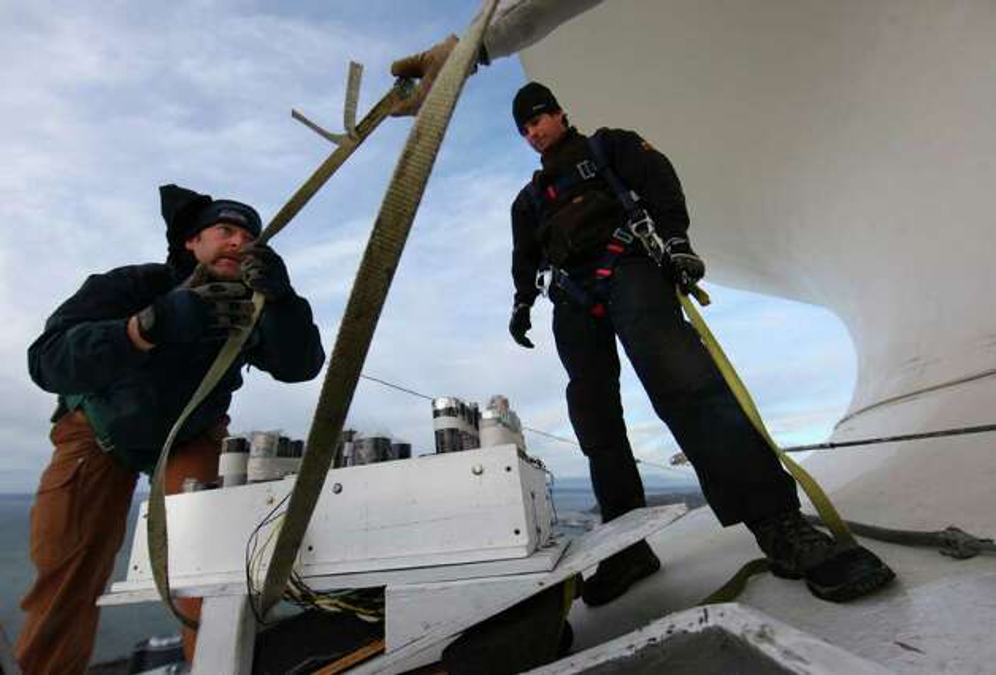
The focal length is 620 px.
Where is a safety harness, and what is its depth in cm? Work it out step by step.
Location: (616, 240)
Endpoints: (592, 314), (603, 129)
Size in the image = √((603 − 592)² + (314 − 129)²) = 185 px
True size ≈ 59.2 cm
Depth = focal length × true size ÷ size in the image = 620 × 59.2 ÷ 185 = 198.4 cm
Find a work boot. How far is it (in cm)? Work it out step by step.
Location: (819, 558)
Endpoints: (747, 525), (881, 587)
Size in the image = √((881 − 747)² + (587 − 525)²) = 148 px
True size ≈ 33.2 cm
Depth = focal length × true size ÷ size in the image = 620 × 33.2 ÷ 148 = 139.1 cm
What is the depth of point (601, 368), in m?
2.059
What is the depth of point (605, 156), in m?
2.100
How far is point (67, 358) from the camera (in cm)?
187.9
